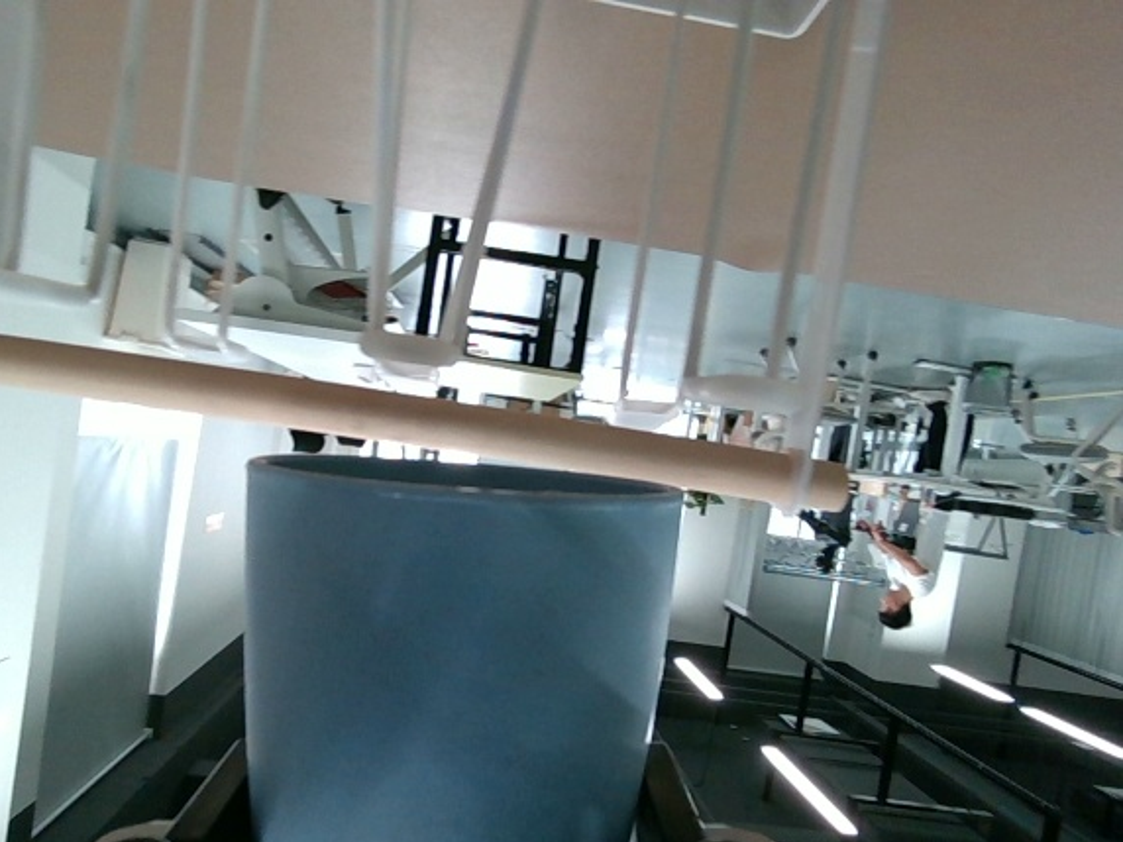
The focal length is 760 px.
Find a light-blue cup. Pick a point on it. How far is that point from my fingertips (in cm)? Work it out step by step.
Where the fingertips would meet: pixel (453, 767), depth ≈ 16.4 cm
Light-blue cup: pixel (458, 629), depth ≈ 11.0 cm
Ahead = object depth - fingertip depth = 11.0 - 16.4 = -5.4 cm
Right of the fingertips ≈ 0.4 cm
Down from the fingertips ≈ -4.1 cm
Straight-line distance = √(ahead² + right² + down²) = √((-5.4)² + 0.4² + (-4.1)²) = 6.8 cm
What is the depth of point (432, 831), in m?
0.11
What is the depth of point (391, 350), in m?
0.26
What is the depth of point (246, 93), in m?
0.37
